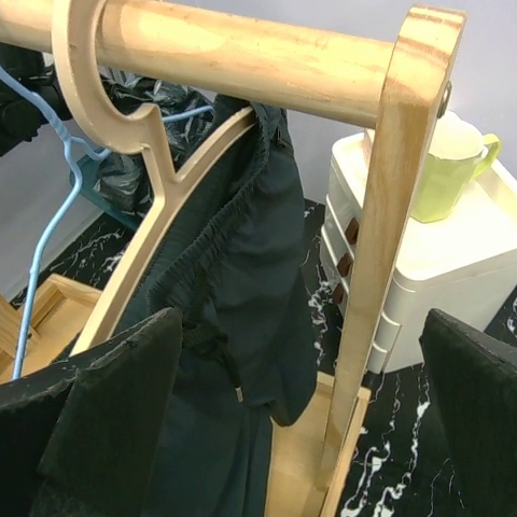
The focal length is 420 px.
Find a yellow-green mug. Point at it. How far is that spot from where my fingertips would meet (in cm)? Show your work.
Where the fingertips would meet: pixel (297, 318), depth ≈ 14.9 cm
Yellow-green mug: pixel (462, 153), depth ≈ 46.0 cm
Forward = object depth - fingertip depth = 46.0 - 14.9 = 31.1 cm
Right of the fingertips ≈ 17.7 cm
Down from the fingertips ≈ -14.0 cm
Distance = sqrt(forward^2 + right^2 + down^2) = sqrt(31.1^2 + 17.7^2 + (-14.0)^2) = 38.4 cm
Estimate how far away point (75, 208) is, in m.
0.89
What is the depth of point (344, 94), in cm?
13.8
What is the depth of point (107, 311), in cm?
19.3
